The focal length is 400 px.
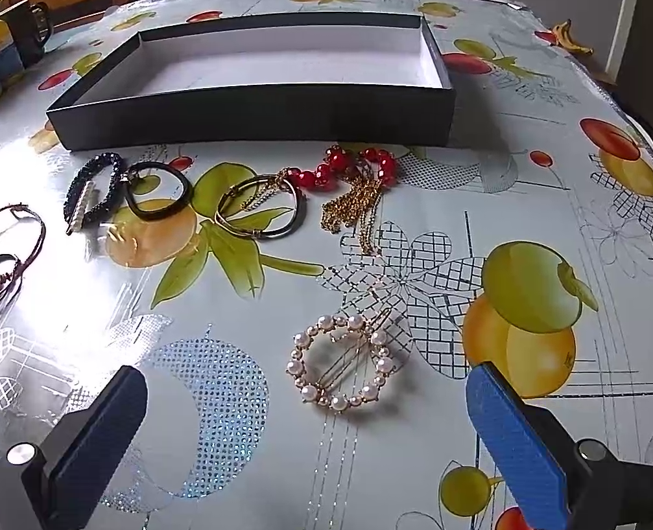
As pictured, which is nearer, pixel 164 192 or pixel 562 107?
pixel 164 192

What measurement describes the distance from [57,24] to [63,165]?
0.806 meters

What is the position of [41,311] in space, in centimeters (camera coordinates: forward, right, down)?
(17.2, -15.1, 2.5)

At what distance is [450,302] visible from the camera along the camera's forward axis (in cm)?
17.2

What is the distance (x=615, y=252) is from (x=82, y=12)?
3.449ft

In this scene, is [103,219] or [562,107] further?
[562,107]

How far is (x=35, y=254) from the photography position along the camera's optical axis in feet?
0.651

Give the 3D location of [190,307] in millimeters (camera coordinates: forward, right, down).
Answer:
(174, -62, 20)

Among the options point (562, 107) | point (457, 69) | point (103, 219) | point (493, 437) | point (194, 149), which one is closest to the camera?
point (493, 437)

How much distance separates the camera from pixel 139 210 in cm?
21.4

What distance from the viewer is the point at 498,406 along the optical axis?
0.300 feet

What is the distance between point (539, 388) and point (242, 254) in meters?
0.150

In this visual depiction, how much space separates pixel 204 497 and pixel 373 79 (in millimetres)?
310

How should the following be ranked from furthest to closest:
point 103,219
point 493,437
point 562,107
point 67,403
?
point 562,107, point 103,219, point 67,403, point 493,437

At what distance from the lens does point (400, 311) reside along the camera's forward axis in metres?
0.170

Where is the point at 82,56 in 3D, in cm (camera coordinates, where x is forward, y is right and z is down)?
(44.0, -34.9, -30.3)

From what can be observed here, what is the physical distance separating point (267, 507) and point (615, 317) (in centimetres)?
17.9

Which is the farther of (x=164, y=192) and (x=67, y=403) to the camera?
(x=164, y=192)

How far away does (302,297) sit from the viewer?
17.7 centimetres

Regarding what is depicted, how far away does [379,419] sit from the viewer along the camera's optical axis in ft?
0.461

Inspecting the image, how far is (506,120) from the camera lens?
0.883ft

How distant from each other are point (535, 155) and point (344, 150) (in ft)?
0.441

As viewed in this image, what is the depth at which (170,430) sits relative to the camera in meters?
0.137
